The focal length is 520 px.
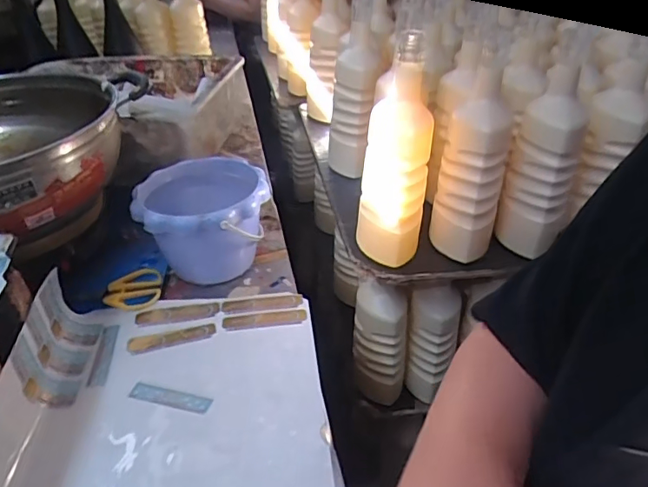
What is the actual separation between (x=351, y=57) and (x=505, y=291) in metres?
0.436

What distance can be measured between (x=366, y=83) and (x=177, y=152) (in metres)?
0.296

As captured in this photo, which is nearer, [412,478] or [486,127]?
[412,478]

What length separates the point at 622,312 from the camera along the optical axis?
0.824 ft

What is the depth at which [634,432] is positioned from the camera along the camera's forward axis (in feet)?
0.748

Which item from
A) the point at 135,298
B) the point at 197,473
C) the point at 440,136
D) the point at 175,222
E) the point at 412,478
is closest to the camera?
the point at 412,478

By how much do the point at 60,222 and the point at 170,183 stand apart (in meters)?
0.131

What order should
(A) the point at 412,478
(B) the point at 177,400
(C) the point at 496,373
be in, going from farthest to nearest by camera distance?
(B) the point at 177,400, (C) the point at 496,373, (A) the point at 412,478

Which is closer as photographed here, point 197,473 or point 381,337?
point 197,473

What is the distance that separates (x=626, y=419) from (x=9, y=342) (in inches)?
18.43

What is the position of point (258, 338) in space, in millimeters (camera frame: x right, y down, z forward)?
(-71, 103, 564)

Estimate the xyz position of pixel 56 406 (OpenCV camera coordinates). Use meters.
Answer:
(-0.255, 0.155, 0.496)

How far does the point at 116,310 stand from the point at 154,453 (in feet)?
0.672

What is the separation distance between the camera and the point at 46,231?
56.0cm

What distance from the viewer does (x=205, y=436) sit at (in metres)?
0.459

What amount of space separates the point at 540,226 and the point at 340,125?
12.48 inches

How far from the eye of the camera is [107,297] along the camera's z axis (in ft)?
2.012

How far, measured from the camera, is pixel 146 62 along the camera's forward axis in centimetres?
99.9

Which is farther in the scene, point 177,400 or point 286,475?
point 177,400

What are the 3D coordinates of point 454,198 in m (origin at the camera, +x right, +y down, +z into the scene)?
(0.147, -0.050, 0.585)

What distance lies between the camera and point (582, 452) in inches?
9.98

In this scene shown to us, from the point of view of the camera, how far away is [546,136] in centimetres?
58.7

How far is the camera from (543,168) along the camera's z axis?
22.21 inches
